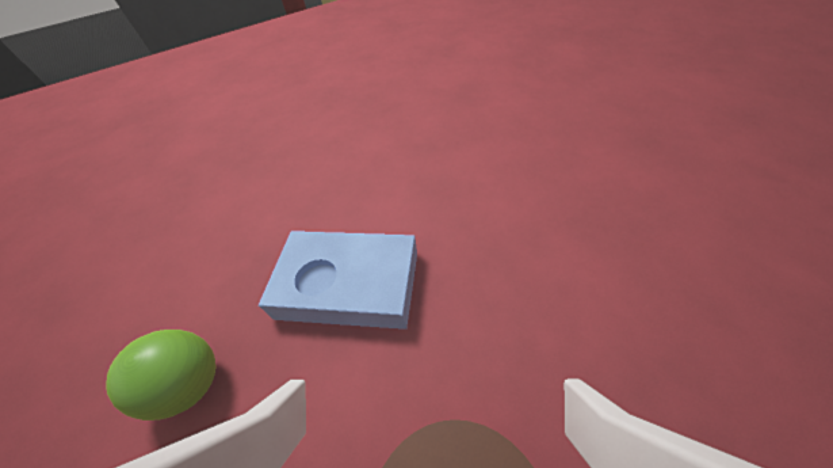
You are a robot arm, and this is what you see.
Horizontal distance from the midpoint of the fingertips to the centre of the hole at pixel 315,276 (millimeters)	107
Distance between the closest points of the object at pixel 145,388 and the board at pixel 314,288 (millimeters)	30
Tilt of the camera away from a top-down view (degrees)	40
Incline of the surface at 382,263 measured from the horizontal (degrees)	0
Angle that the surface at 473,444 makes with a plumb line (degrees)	90
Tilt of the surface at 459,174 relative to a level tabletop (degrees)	0
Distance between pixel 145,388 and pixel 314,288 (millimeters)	87
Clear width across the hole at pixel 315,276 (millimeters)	25
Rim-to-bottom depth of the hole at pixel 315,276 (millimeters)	6
